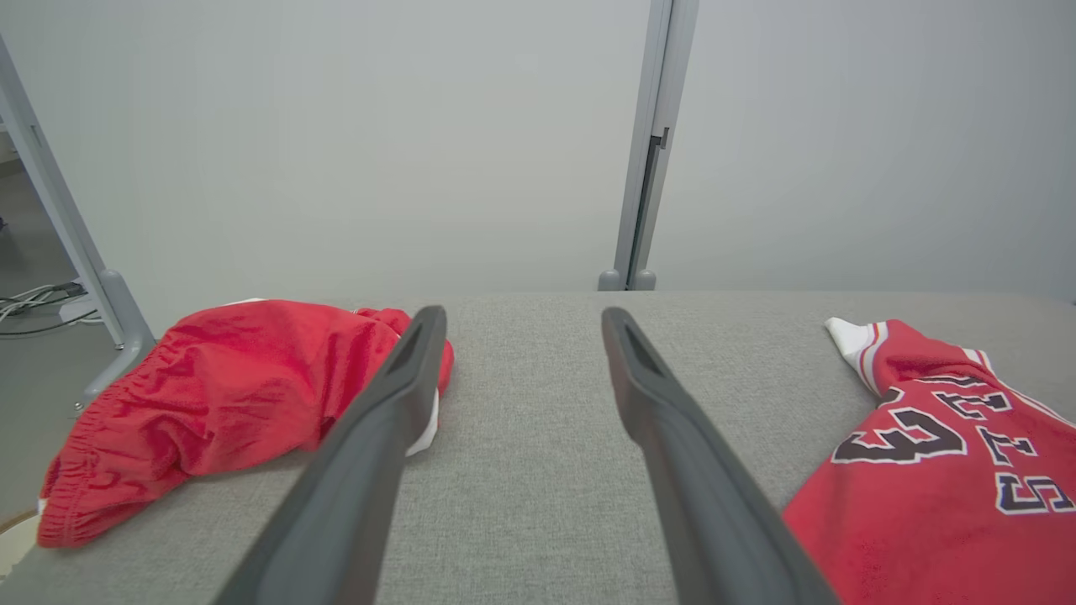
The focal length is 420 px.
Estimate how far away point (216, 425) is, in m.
0.244
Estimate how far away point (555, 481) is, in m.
0.264
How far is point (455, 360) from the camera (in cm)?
36.7
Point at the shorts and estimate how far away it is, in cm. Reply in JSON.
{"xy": [210, 386], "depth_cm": 24.8}
